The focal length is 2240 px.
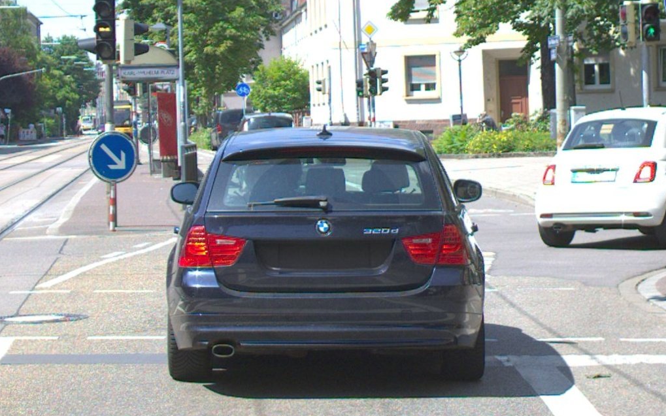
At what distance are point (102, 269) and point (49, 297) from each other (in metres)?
3.28

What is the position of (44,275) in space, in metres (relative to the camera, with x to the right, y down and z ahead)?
(-2.64, 0.62, 20.51)

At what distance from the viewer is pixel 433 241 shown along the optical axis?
11444mm

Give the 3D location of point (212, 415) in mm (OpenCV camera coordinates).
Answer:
(-598, 1020, 11117)

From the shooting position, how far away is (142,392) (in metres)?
12.1

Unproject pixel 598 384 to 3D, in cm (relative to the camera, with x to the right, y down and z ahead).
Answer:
(150, 99, 1269)

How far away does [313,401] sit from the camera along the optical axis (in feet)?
38.6

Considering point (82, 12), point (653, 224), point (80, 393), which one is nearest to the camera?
point (80, 393)

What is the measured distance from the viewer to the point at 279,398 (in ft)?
39.1

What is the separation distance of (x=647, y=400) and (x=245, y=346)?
7.20 ft

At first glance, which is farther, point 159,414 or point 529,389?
point 529,389

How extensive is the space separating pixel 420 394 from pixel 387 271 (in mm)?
748

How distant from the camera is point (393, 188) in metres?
12.0

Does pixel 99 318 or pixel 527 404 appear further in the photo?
pixel 99 318

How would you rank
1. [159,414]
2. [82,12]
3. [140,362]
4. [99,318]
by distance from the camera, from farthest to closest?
[82,12] → [99,318] → [140,362] → [159,414]

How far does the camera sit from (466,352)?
11.5m

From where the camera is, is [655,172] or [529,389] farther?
[655,172]

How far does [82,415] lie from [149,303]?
6.40 meters

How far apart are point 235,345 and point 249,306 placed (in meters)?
0.22

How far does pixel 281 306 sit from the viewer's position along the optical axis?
11.3m

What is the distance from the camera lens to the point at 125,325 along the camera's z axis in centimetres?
1570

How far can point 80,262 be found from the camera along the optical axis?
74.5 ft

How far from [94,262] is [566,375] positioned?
10.4 m
